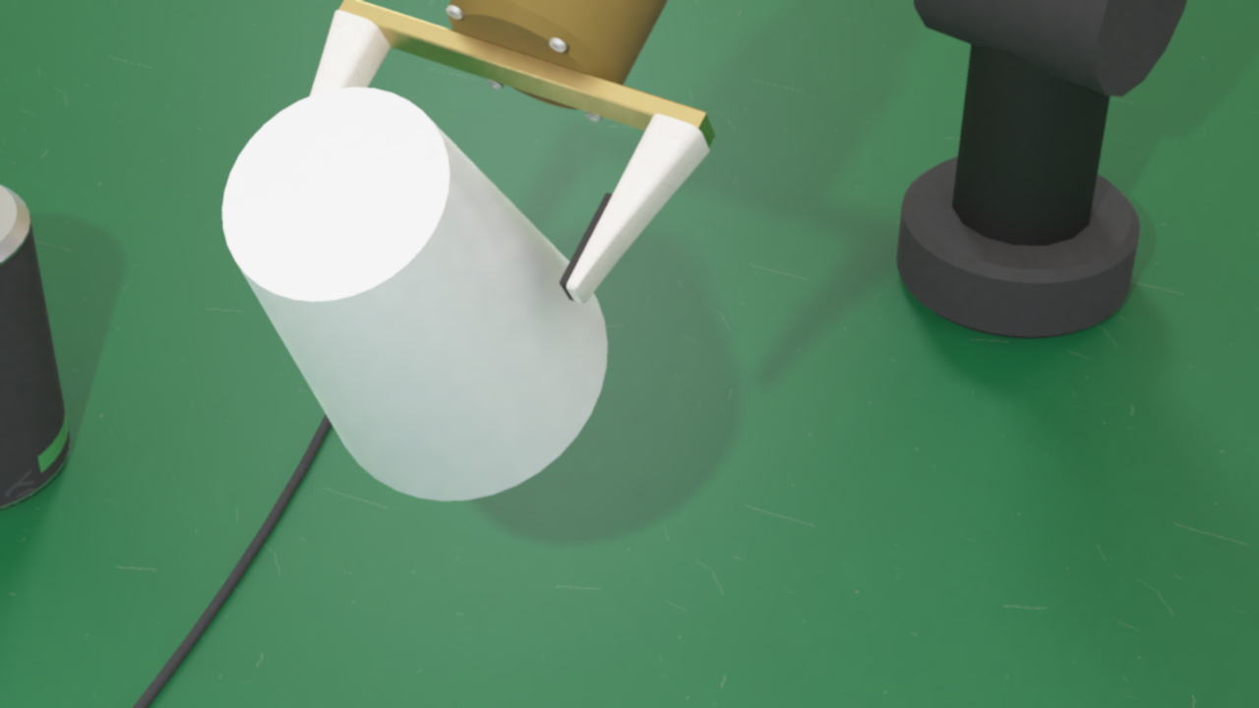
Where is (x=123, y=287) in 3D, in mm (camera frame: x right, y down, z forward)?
(-215, -28, 941)

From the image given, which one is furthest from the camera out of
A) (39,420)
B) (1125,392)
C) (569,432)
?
(1125,392)

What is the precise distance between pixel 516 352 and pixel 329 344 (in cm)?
5.6

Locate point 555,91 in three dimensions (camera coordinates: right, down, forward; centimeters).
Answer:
(-2.1, -7.5, 62.9)

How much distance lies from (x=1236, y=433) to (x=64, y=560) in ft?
1.482

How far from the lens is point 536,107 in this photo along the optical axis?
1.064m

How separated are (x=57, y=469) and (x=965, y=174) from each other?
0.382 metres

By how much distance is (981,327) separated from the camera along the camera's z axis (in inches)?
36.05

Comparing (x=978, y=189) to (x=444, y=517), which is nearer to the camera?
(x=444, y=517)

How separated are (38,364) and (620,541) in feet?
0.729

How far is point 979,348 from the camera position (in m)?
0.913

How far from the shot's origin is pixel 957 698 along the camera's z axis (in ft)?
2.471

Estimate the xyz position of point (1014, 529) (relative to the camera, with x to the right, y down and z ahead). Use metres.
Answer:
(0.143, 0.065, 0.823)

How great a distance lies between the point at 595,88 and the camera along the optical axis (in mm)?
620

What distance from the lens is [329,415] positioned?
0.636 meters

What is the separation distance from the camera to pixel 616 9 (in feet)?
2.036

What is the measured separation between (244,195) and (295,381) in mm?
323

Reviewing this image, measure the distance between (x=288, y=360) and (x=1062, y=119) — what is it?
12.83 inches

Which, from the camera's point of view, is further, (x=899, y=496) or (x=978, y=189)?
(x=978, y=189)

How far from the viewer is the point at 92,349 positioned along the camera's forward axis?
2.970 feet

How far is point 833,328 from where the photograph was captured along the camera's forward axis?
92.3 centimetres

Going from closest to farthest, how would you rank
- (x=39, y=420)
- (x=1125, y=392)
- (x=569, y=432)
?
(x=569, y=432)
(x=39, y=420)
(x=1125, y=392)

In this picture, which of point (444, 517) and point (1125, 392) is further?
point (1125, 392)
